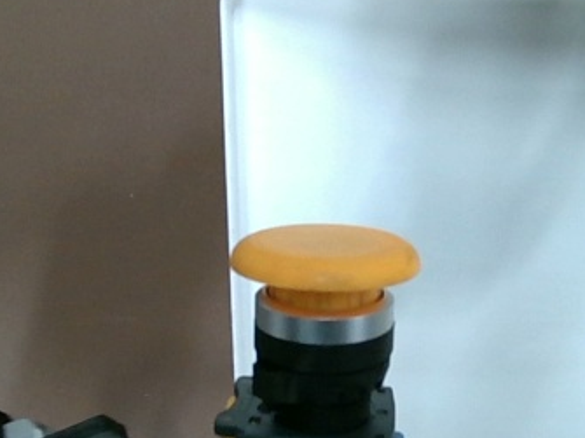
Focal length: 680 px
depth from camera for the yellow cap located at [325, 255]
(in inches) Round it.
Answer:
5 in, roughly.
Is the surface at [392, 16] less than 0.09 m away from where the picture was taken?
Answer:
No.
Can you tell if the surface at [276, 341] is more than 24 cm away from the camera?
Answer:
No.
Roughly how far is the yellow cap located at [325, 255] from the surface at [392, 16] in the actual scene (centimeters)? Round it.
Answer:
approx 9 cm
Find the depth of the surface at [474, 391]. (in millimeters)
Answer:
Depth: 241 mm.
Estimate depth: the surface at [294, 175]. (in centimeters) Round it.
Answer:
It's roughly 22 cm from the lens.
